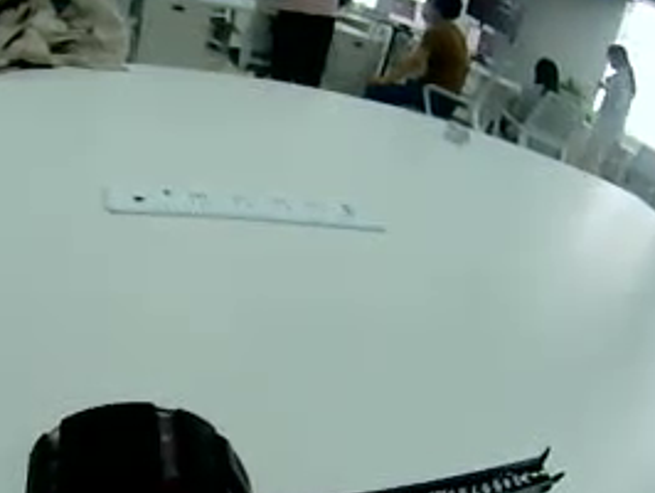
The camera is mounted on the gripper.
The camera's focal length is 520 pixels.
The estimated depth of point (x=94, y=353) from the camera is 29.1 centimeters.
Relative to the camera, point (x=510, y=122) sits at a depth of 354.3 centimeters.
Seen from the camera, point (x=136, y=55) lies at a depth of 273.9 centimeters.
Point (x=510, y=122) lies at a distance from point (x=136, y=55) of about 251.9 centimeters.
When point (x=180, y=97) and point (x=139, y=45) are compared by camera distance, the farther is point (x=139, y=45).
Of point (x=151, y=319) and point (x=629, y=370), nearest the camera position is point (x=151, y=319).
